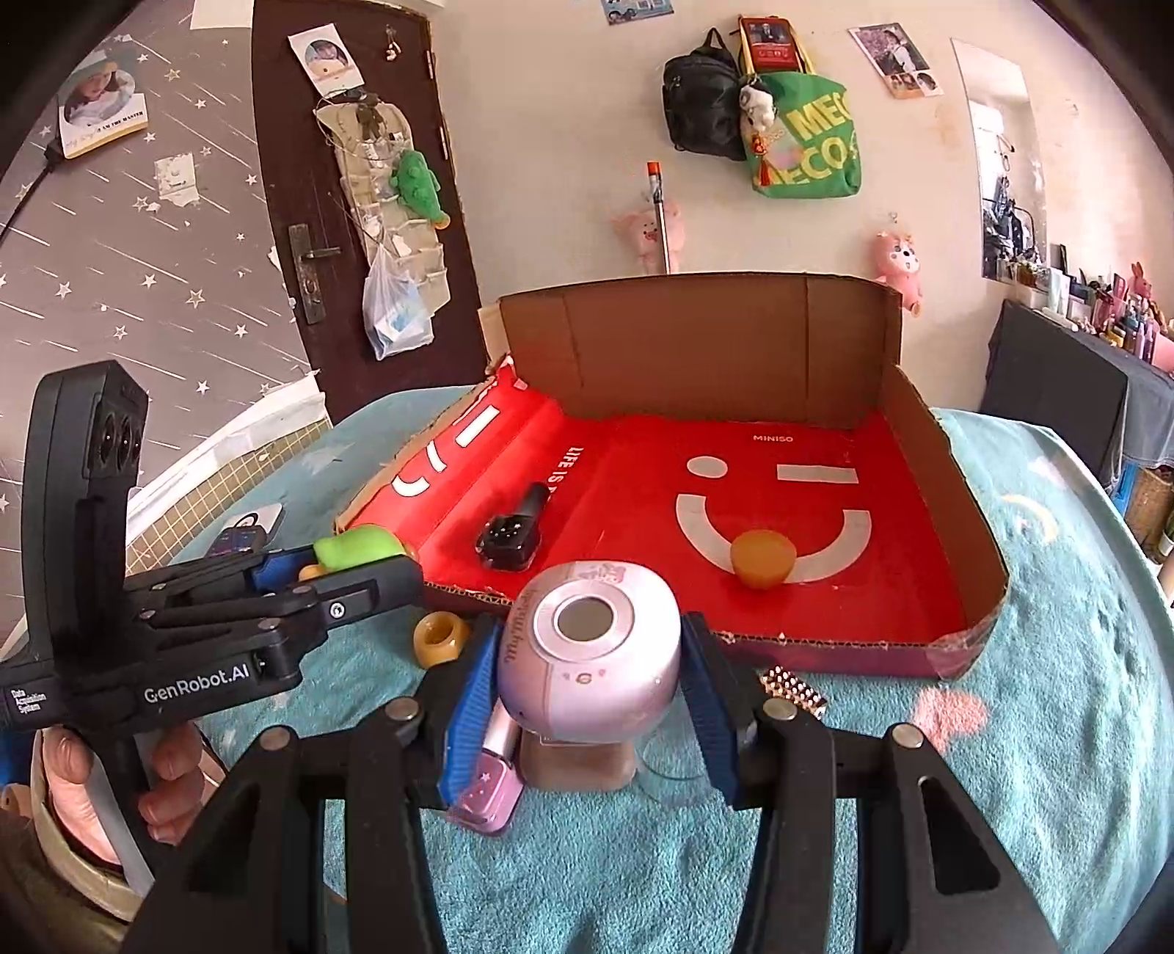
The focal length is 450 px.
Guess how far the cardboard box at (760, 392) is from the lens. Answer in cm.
Estimated at 36.4 centimeters.
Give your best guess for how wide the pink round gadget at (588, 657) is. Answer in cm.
It measures about 4.3 centimeters.
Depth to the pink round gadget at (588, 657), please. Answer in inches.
I'd estimate 3.8 inches.
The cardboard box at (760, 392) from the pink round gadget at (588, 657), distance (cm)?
It's about 33.4 centimeters.
